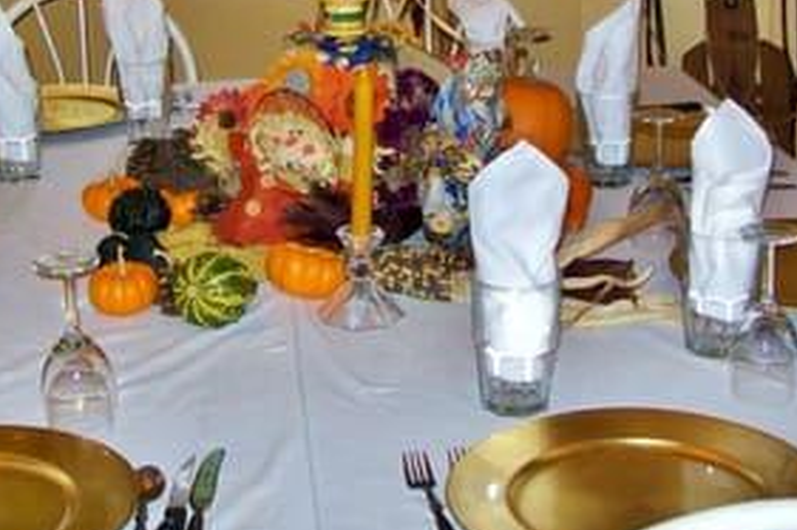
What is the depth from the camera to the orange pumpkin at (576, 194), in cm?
206.8
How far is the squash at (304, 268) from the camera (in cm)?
191.9
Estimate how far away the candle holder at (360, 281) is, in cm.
183.1
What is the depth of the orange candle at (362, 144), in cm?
182.0
